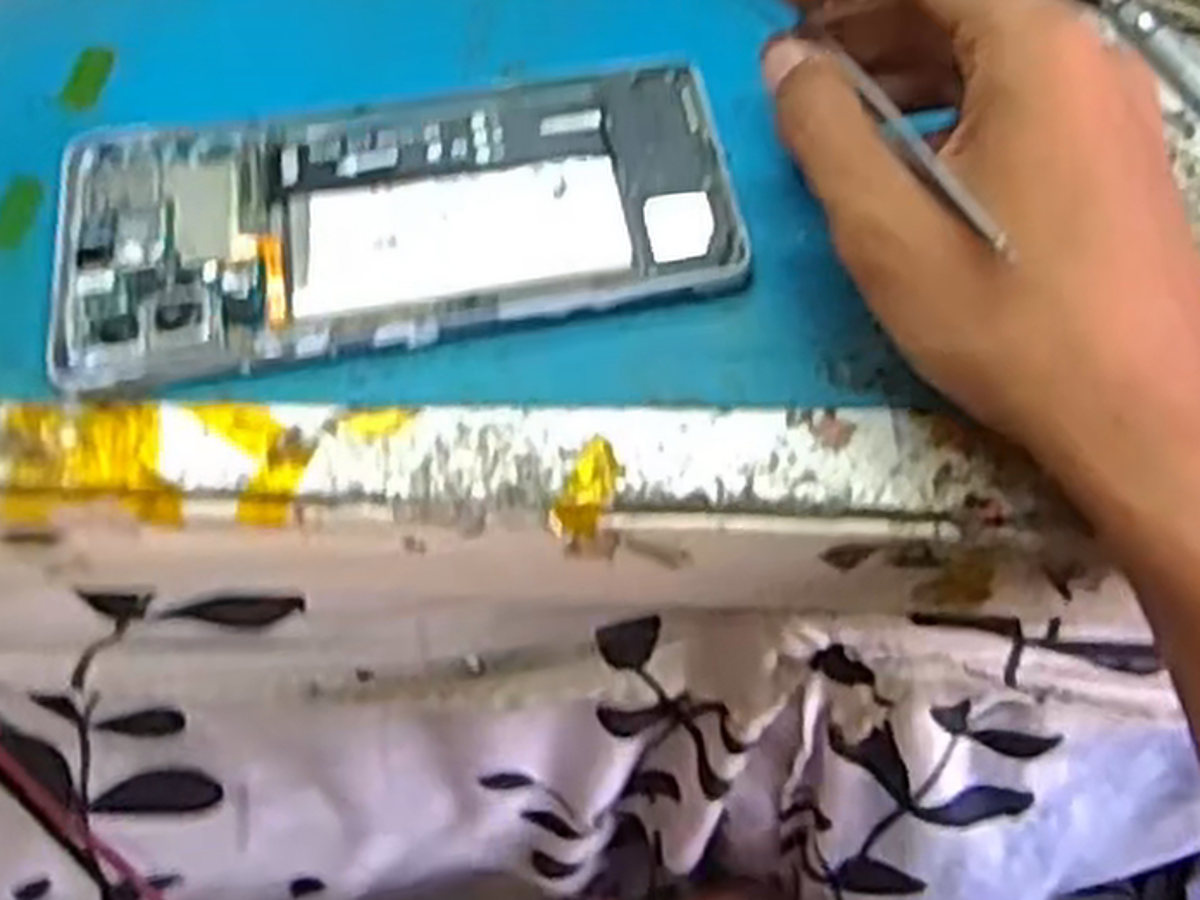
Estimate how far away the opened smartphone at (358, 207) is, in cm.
32.3
